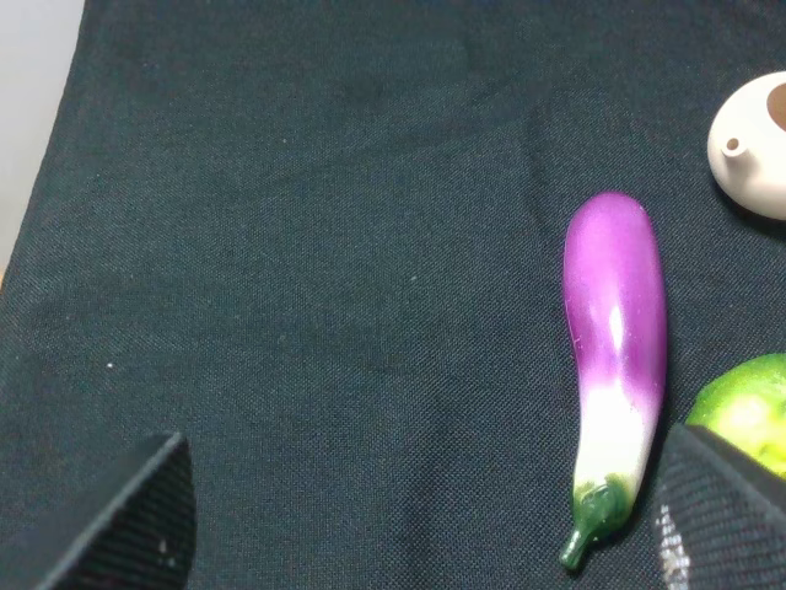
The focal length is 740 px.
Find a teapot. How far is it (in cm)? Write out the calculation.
Position in the image: (754, 148)
Edge pixels: (746, 84), (746, 208)
Apparent size = 208 − 84 = 124 px
Real size ≈ 7.0 cm
Depth = focal length × real size / apparent size = 740 × 7.0 / 124 = 41.8 cm
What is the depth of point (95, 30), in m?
0.539
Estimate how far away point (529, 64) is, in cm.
50.9
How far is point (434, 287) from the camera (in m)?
0.419
